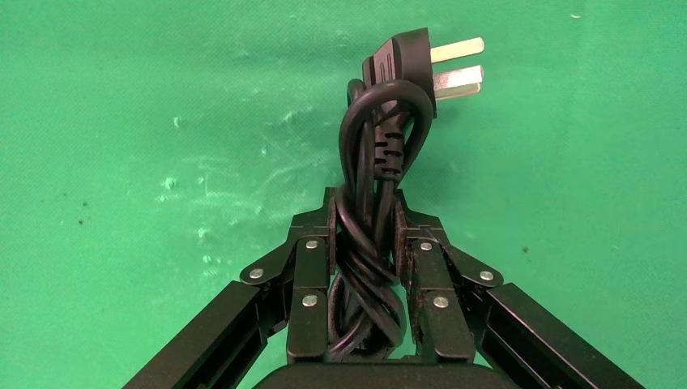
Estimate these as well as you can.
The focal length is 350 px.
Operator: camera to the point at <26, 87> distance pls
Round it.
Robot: It's 0.17 m away.
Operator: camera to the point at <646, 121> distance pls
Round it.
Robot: It's 0.17 m away.
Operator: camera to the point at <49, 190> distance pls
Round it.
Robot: It's 0.18 m away.
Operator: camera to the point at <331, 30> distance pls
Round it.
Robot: It's 0.16 m away.
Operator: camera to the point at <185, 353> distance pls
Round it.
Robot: It's 0.08 m away.
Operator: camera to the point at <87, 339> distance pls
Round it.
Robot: It's 0.20 m away.
